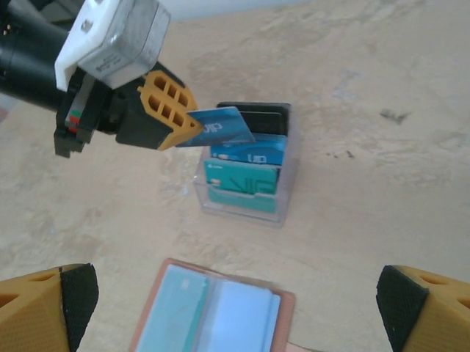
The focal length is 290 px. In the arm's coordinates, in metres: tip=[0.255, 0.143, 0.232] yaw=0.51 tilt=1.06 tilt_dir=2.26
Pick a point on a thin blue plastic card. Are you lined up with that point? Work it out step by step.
Thin blue plastic card: at (220, 126)
Where the gripper would land if lowered vertically: (307, 330)
Error right in the image ≈ -0.040 m
Error up in the image ≈ 0.145 m
Image right, in the arm's axes = (cos(yaw), sin(yaw)) = (cos(0.51), sin(0.51)) = (0.873, 0.488)
Image up, in the arm's axes = (-sin(yaw), cos(yaw)) = (-0.488, 0.873)
Move = error right × image right + error up × image up = -0.040 × (0.873, 0.488) + 0.145 × (-0.488, 0.873) = (-0.106, 0.107) m
Goal = tip + move = (0.255, 0.143) + (-0.106, 0.107) = (0.149, 0.250) m
Distance to move = √((-0.106)² + 0.107²) = 0.151 m
Lined up (within 0.02 m)? 0.151 ≥ 0.02, so no
